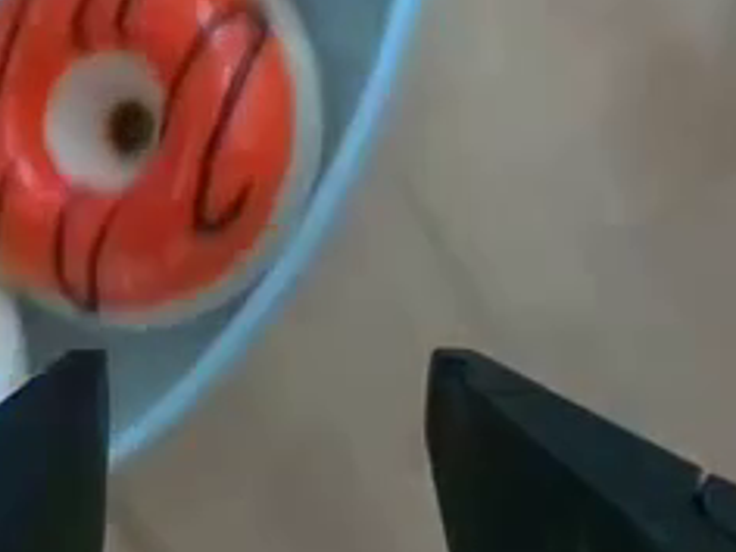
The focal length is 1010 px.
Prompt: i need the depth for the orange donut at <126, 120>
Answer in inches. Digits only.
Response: 4.9

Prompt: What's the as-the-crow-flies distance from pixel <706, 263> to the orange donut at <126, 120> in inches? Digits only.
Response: 2.8

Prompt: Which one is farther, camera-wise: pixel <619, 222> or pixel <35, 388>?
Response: pixel <619, 222>

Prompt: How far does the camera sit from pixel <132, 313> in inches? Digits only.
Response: 4.8

